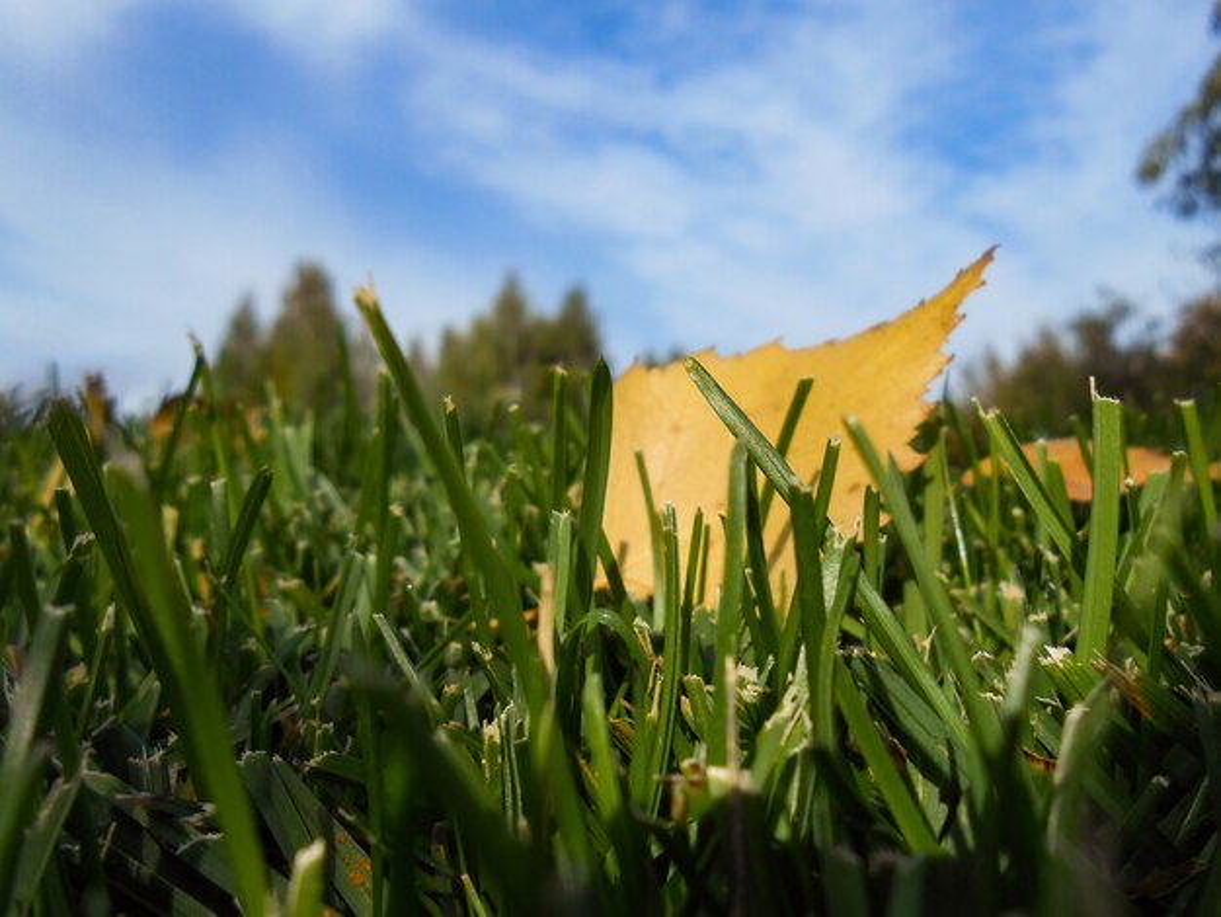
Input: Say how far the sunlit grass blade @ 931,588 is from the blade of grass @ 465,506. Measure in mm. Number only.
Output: 43
